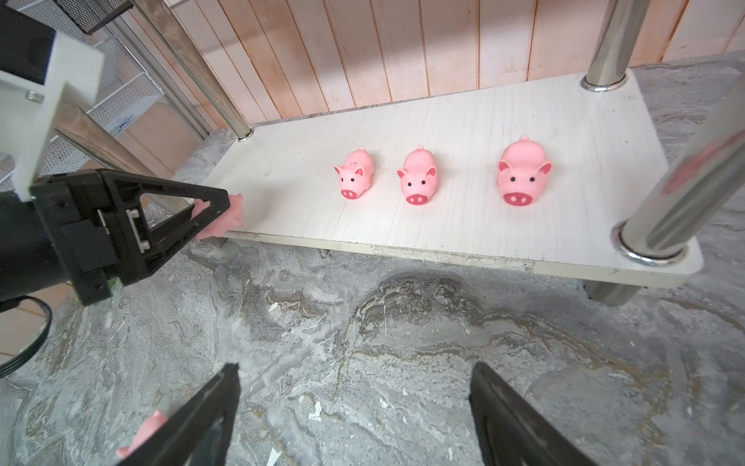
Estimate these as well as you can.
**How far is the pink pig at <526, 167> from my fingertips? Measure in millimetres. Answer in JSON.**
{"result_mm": 176}

